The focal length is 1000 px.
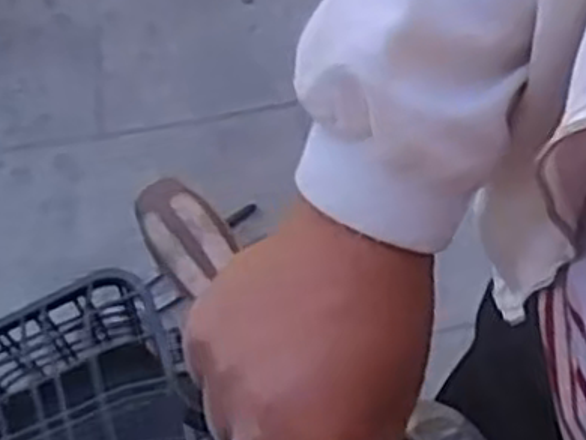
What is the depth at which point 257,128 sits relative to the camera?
1.539 m

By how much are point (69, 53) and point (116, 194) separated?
0.282m

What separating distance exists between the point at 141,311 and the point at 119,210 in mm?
296

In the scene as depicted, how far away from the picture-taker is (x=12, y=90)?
1.616m

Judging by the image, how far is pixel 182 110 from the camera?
1569mm

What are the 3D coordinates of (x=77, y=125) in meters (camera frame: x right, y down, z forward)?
(-0.334, -0.150, 1.579)

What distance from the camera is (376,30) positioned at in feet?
1.041

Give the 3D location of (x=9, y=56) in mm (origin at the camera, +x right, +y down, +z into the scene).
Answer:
(-457, -268, 1640)

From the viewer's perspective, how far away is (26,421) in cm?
122.8

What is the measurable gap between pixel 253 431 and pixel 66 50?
4.543ft

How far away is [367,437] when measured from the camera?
0.341m

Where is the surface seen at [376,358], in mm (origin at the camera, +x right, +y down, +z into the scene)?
(29, 47, 344)

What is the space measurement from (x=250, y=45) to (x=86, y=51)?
0.870ft

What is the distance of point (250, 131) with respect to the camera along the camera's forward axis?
60.61 inches

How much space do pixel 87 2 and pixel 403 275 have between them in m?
1.419

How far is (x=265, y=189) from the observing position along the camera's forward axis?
4.916ft

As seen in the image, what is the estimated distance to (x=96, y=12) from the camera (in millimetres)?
1653

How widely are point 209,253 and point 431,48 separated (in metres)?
0.135
